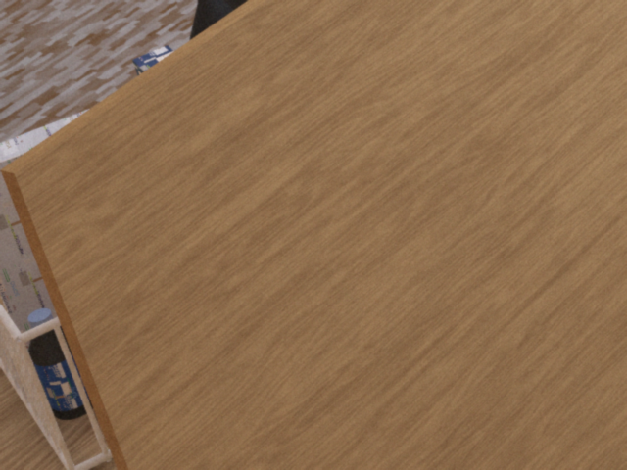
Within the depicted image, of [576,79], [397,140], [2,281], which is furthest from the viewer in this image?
[2,281]

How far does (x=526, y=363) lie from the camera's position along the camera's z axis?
90.34 inches

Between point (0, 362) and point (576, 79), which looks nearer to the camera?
point (576, 79)

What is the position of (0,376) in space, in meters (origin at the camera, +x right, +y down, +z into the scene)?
(-0.420, 0.190, 2.544)

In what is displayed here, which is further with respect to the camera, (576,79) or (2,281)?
(2,281)

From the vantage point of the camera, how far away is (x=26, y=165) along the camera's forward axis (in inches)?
66.31

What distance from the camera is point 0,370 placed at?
2.557m

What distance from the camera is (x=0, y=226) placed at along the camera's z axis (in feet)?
8.002

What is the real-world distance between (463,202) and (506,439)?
32.5 cm

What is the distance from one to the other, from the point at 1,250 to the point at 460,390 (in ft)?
2.120

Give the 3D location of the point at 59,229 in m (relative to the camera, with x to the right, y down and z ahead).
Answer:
(-0.231, -0.005, 1.724)

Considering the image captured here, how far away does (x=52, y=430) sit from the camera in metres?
2.312

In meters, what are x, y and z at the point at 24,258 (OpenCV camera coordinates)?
(-0.377, 0.030, 2.468)

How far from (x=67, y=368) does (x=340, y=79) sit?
0.625 meters

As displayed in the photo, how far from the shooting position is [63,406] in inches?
94.48

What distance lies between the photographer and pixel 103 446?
7.536ft

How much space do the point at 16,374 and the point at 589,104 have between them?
31.48 inches

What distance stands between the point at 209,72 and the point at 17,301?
0.764 metres

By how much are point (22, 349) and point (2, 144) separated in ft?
1.165

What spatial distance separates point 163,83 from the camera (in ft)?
5.857

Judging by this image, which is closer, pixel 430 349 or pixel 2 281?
pixel 430 349

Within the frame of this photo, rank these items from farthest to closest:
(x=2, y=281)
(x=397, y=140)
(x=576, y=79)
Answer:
(x=2, y=281) > (x=576, y=79) > (x=397, y=140)

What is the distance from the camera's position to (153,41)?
548.4cm
